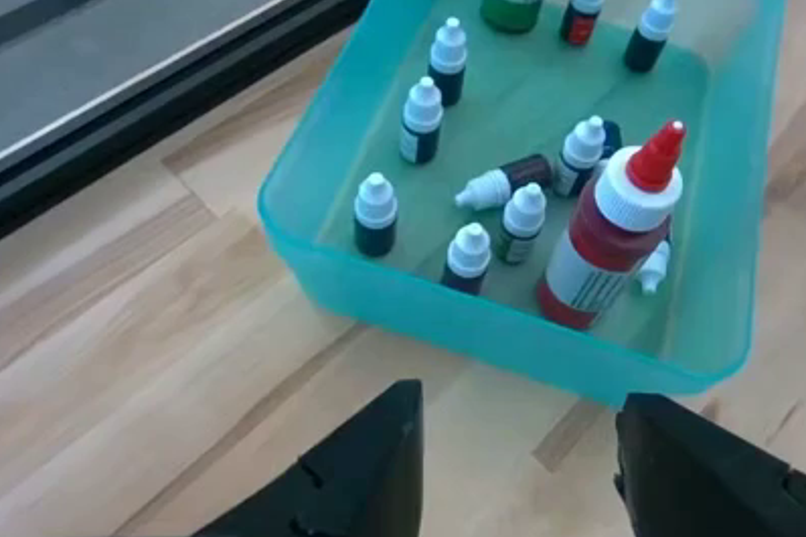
Question: If I poke the larger red bottle at 612,242 on its left side, will it slide toward the centre of the photo?
Answer: no

Question: Suppose the larger red bottle at 612,242 gets bumped leftward in the photo. Does that move it toward the centre?
Answer: yes

